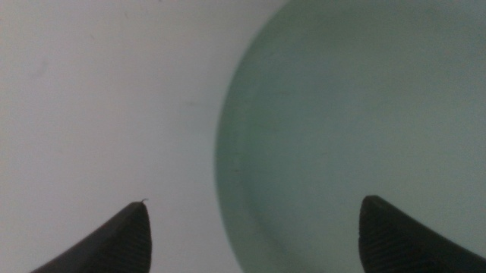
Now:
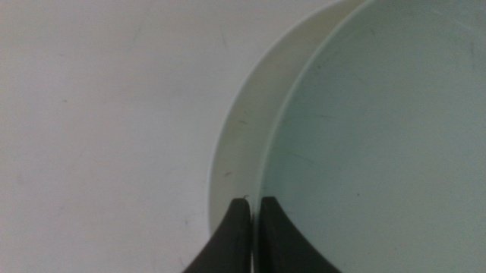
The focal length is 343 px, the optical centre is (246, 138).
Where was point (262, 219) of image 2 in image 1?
on the gripper
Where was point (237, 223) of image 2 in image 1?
on the gripper
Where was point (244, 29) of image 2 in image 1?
out of view
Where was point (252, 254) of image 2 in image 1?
on the gripper
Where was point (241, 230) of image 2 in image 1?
on the gripper
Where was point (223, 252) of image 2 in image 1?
on the gripper
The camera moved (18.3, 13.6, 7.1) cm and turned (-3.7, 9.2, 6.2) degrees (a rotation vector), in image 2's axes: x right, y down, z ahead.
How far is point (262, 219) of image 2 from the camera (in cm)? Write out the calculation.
Match in image 1: it moves with the camera, so can't triangulate
Depth by eye ≈ 10.0 cm
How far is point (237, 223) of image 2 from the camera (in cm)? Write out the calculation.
Match in image 1: it moves with the camera, so can't triangulate
Depth by eye ≈ 9.6 cm
